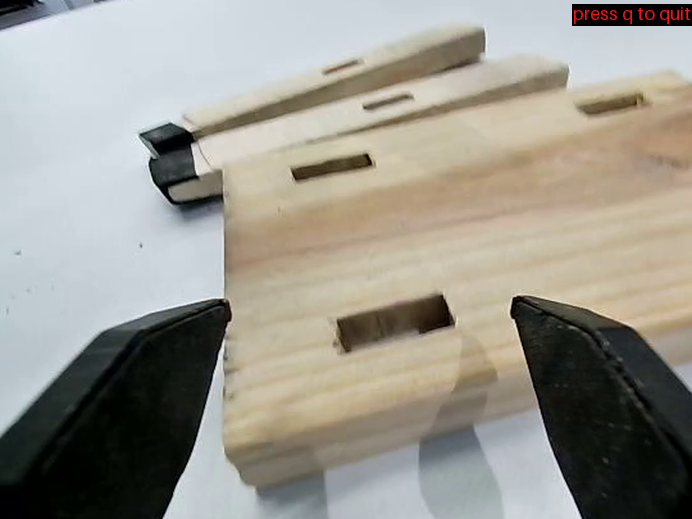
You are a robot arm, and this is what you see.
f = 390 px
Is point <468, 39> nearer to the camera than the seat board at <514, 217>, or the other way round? seat board at <514, 217>
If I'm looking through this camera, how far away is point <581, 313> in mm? 78
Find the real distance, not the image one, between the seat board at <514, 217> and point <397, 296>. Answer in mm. 59
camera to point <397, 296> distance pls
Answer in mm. 128
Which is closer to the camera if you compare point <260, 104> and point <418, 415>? point <418, 415>
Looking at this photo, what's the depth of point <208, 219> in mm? 225
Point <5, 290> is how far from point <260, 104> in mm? 170
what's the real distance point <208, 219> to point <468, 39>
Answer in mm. 216
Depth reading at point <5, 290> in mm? 203
